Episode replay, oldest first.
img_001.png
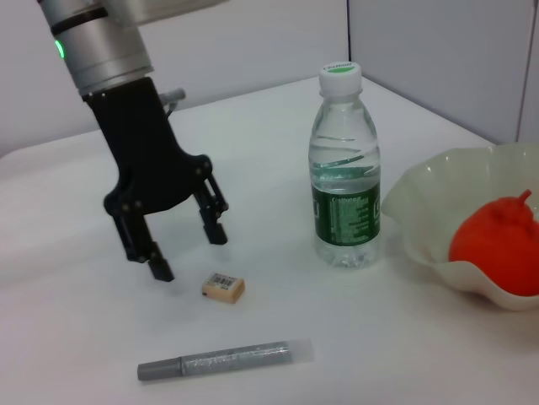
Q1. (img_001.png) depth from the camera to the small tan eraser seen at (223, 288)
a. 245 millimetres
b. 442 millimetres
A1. b

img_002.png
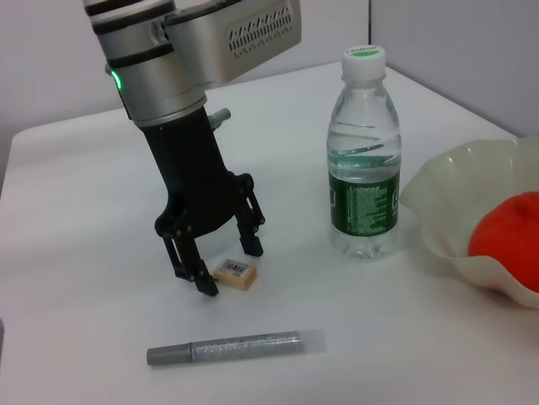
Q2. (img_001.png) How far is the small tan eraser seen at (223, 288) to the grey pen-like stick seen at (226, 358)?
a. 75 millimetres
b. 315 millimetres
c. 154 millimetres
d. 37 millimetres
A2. a

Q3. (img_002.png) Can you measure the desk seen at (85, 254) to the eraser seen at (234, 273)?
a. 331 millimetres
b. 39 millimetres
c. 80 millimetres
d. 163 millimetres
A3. d

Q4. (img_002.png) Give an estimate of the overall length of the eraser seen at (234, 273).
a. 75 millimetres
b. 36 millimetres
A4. b

